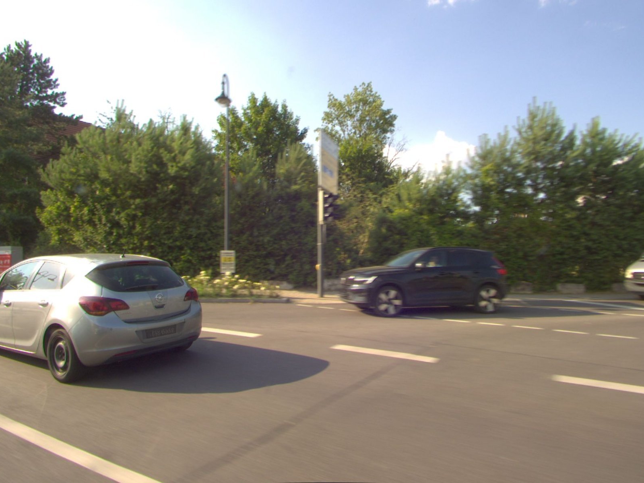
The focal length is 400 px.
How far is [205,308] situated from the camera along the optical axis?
5.29 m

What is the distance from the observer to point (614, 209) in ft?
50.9

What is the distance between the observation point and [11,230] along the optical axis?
2102 centimetres

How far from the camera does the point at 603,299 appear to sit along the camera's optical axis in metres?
14.0

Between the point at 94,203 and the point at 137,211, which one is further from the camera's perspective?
the point at 94,203

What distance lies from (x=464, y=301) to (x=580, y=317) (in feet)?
9.16

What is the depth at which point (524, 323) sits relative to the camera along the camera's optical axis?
849cm

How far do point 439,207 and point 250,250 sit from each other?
7.32 metres

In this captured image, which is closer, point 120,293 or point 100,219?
point 120,293

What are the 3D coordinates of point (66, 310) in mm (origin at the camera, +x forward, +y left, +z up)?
(4575, 2949, -760)

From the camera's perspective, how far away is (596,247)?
1559 cm

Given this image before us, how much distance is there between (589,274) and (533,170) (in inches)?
186

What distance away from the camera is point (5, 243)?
22531 mm

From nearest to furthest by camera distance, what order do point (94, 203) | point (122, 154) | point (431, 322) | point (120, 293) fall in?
1. point (120, 293)
2. point (431, 322)
3. point (122, 154)
4. point (94, 203)

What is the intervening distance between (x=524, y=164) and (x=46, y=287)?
50.6 feet

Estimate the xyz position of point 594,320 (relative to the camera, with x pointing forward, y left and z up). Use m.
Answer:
(8.82, -6.14, -1.72)

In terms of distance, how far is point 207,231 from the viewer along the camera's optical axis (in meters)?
15.0

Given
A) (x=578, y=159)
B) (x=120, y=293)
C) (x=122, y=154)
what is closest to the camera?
(x=120, y=293)

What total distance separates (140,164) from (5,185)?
507 inches

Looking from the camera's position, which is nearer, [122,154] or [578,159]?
[578,159]

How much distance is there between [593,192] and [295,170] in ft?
39.7

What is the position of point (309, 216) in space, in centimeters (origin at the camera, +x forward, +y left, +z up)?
(1477, 45, 89)

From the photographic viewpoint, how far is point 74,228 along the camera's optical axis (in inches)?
670
